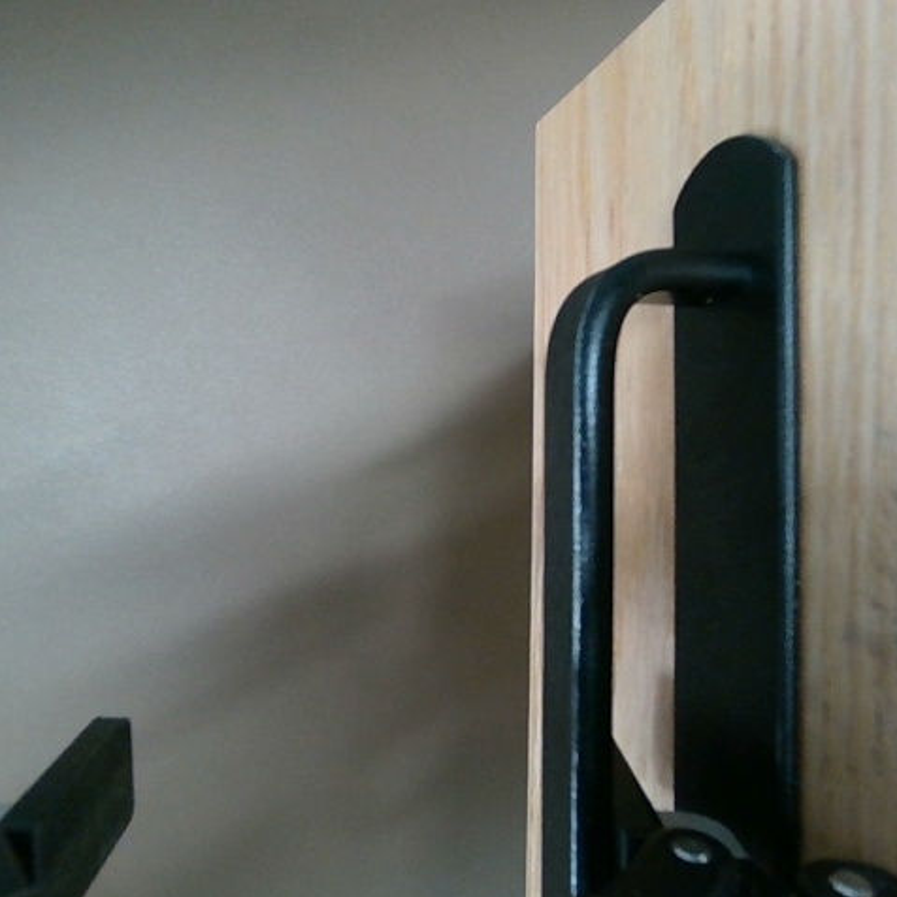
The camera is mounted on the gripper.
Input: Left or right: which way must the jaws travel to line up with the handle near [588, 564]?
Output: Right
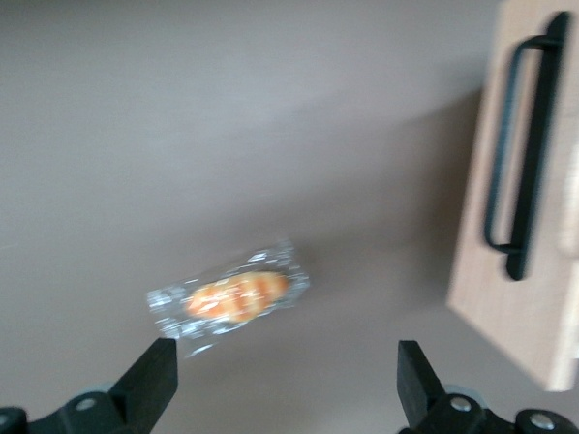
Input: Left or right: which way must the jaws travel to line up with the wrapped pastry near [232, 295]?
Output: Left
